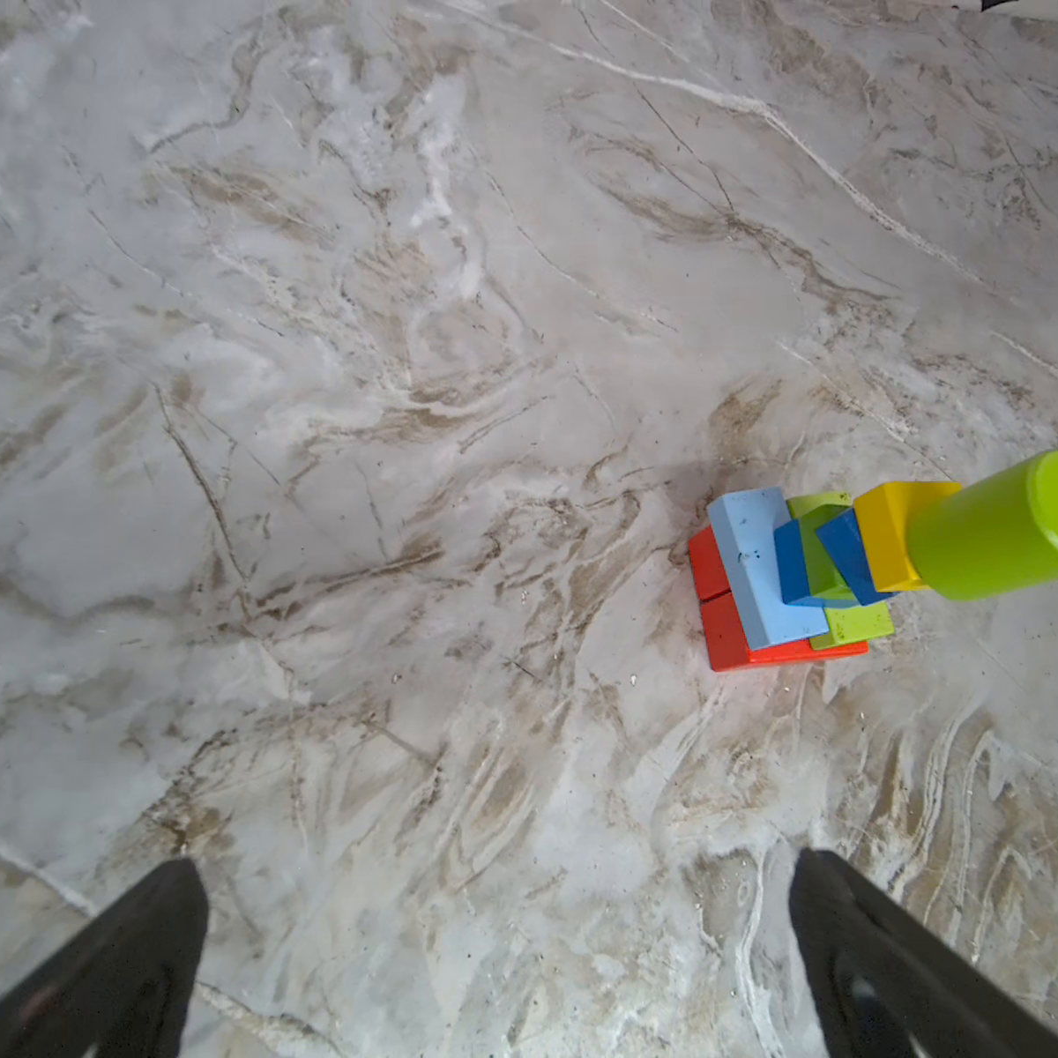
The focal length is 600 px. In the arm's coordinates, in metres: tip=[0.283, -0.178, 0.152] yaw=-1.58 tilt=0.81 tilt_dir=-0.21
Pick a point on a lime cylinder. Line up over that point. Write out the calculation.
Lime cylinder: pixel (1014, 527)
Going straight down, the gripper lands at: (417, 826)
Gap right in the image: about 0.137 m
Gap up in the image: about 0.073 m
Image right, in the arm's axes = (cos(yaw), sin(yaw)) = (cos(-1.58), sin(-1.58)) = (-0.009, -1.000)
Image up, in the arm's axes = (-sin(yaw), cos(yaw)) = (1.000, -0.009)
Move = gap right * image right + gap up * image up = 0.137 * (-0.009, -1.000) + 0.073 * (1.000, -0.009) = (0.072, -0.138) m
New position = tip + move = (0.283, -0.178) + (0.072, -0.138) = (0.355, -0.316) m
Distance to move = sqrt(0.072^2 + (-0.138)^2) = 0.156 m
Lined up already (within 0.02 m)? 0.156 >= 0.02, so no
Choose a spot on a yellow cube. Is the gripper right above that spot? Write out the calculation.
Yellow cube: pixel (890, 536)
Going straight down, the gripper lands at: (417, 826)
Gap right in the image: about 0.136 m
Gap up in the image: about 0.083 m
Image right, in the arm's axes = (cos(yaw), sin(yaw)) = (cos(-1.58), sin(-1.58)) = (-0.009, -1.000)
Image up, in the arm's axes = (-sin(yaw), cos(yaw)) = (1.000, -0.009)
Move = gap right * image right + gap up * image up = 0.136 * (-0.009, -1.000) + 0.083 * (1.000, -0.009) = (0.082, -0.137) m
New position = tip + move = (0.283, -0.178) + (0.082, -0.137) = (0.365, -0.315) m
Distance to move = sqrt(0.082^2 + (-0.137)^2) = 0.160 m
Lined up (within 0.02 m)? 0.160 >= 0.02, so no
